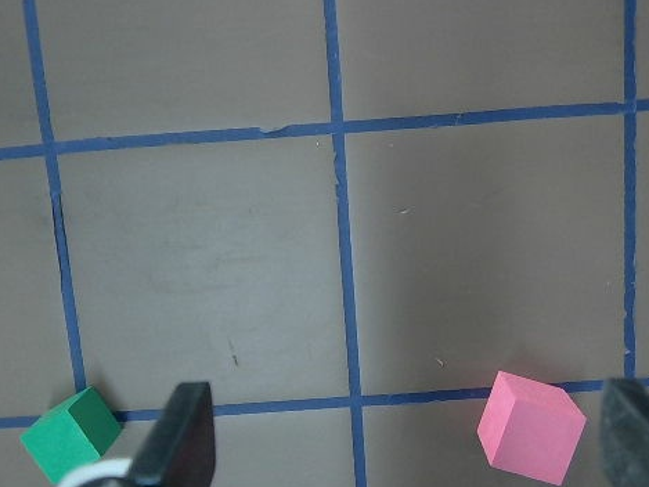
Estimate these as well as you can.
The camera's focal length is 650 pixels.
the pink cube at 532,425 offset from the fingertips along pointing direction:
31.2 centimeters
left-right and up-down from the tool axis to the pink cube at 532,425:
Right: 11.4 centimeters and down: 17.4 centimeters
